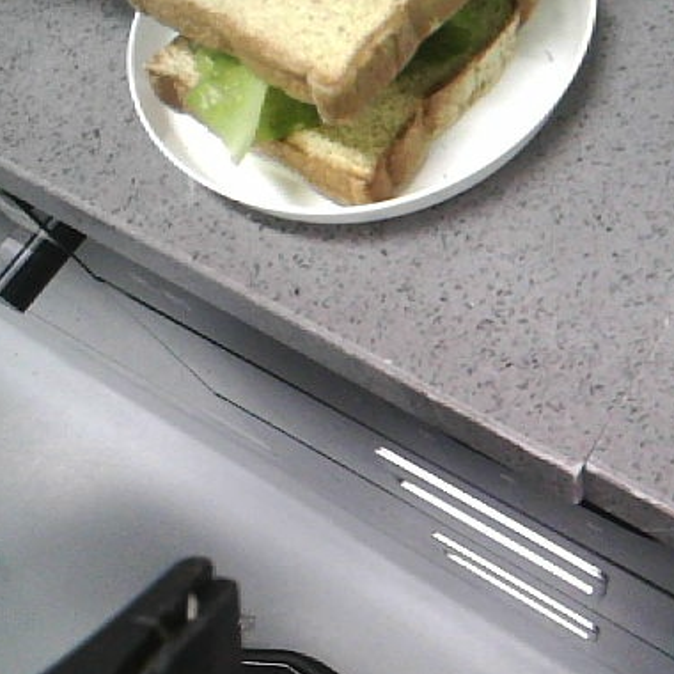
Question: Along the approach direction, how far is the plate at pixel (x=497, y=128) past the fingertips?
A: 11.3 cm
B: 49.5 cm
C: 23.7 cm
Answer: C

Question: The plate — how much sideways and how much up or down to line up?
A: right by 1.7 cm / up by 4.3 cm
B: right by 1.7 cm / down by 4.3 cm
Answer: A

